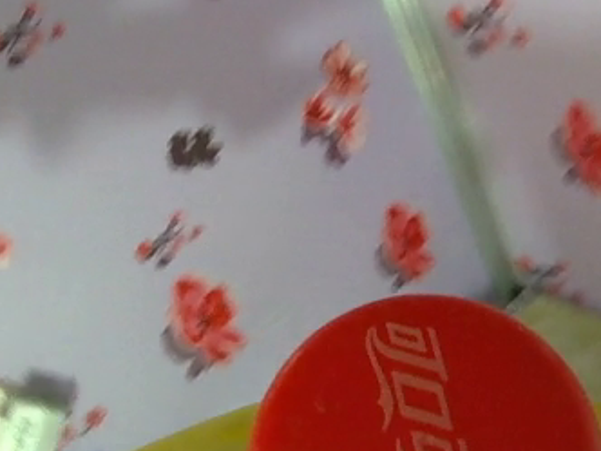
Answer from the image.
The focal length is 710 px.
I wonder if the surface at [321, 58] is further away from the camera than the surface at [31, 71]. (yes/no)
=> Yes.
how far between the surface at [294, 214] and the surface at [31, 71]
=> 12.4 inches.
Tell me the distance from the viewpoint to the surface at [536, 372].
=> 2.5 inches.
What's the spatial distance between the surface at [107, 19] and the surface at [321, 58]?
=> 9.3 inches.
